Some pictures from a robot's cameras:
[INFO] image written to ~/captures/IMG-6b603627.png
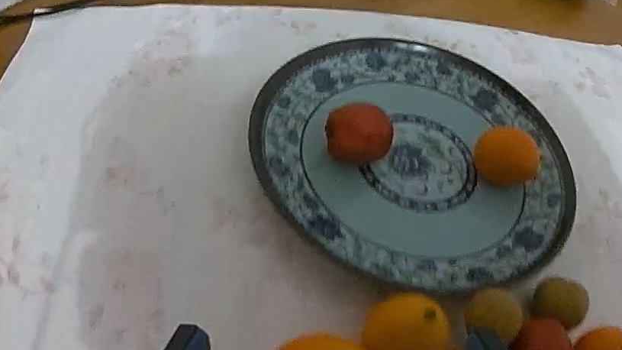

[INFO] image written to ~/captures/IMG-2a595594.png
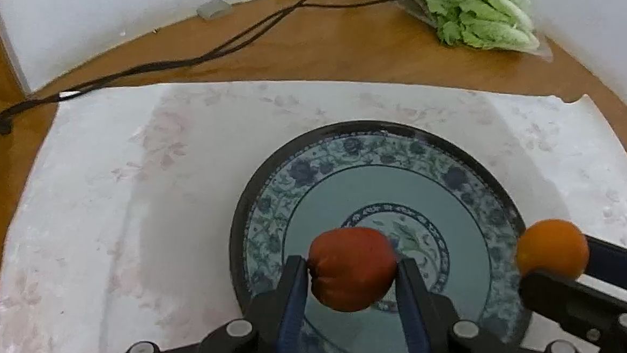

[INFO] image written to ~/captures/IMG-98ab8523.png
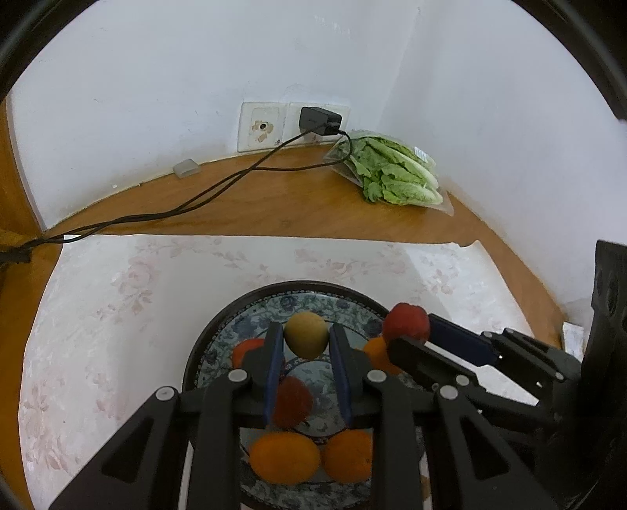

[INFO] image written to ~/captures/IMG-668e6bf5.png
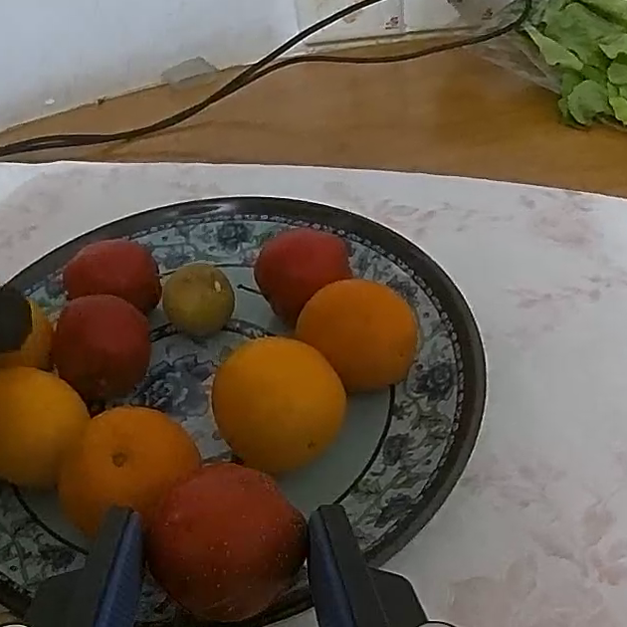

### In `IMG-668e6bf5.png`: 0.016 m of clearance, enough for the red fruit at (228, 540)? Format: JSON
{"result": false}

